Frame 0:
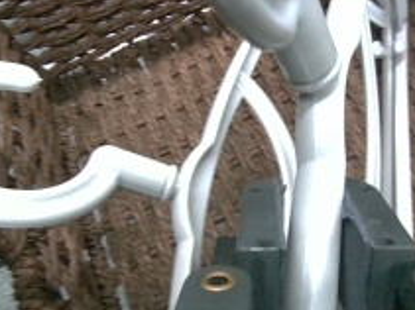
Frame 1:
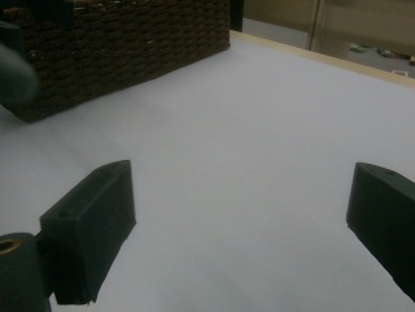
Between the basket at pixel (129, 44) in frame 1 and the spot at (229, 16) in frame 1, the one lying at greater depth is the spot at (229, 16) in frame 1.
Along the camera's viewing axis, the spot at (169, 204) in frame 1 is 9.5 inches out.
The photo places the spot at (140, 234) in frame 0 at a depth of 8.6 inches.
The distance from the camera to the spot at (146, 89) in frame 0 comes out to 10.3 inches.
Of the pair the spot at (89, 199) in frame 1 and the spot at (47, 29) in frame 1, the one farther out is the spot at (47, 29) in frame 1.
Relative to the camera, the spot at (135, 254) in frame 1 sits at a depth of 8.1 inches.
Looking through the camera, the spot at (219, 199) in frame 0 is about 8.7 inches away.
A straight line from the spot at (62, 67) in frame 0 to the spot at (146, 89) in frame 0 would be 2.0 inches long.
